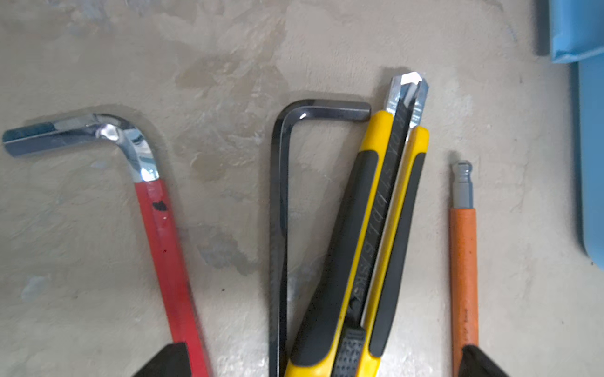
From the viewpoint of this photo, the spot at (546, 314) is 16.0 cm away.
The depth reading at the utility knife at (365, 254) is 13.5 cm.
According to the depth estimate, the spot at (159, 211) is 13.0 cm from the camera.
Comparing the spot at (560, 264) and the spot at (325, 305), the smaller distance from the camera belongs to the spot at (325, 305).
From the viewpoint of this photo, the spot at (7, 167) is 13.3 cm away.
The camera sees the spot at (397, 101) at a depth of 14.1 cm.
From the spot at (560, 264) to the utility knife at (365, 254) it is 11.7 cm.
